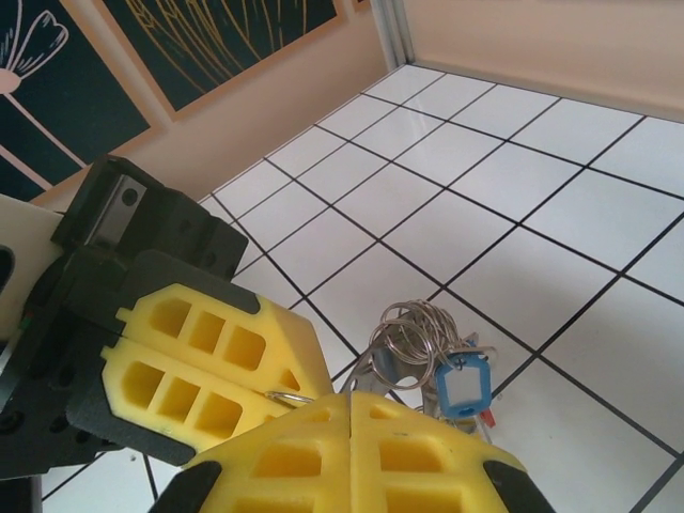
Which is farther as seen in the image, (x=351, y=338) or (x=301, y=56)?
(x=301, y=56)

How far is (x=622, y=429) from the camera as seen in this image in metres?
0.265

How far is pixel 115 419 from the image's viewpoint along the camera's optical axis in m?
0.113

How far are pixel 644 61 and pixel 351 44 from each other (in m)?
0.442

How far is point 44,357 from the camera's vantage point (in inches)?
4.75

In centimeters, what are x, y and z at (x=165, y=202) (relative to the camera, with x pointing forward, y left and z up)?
(15.4, 6.5, 2.1)

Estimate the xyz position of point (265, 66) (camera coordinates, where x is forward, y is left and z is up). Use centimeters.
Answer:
(66.4, 12.0, 30.7)

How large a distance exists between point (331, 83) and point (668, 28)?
0.474 meters

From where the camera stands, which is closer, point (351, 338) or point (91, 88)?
point (351, 338)

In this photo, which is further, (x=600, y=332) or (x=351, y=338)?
(x=351, y=338)

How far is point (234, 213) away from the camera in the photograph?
0.589 m

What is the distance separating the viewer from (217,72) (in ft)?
2.074

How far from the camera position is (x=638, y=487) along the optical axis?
24.4 cm

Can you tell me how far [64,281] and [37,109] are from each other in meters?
0.556

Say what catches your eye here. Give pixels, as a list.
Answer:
- blue tag (462, 388)

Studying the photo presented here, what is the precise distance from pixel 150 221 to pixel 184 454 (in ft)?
0.269

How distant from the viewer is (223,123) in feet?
2.197

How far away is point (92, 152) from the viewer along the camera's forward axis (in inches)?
23.32
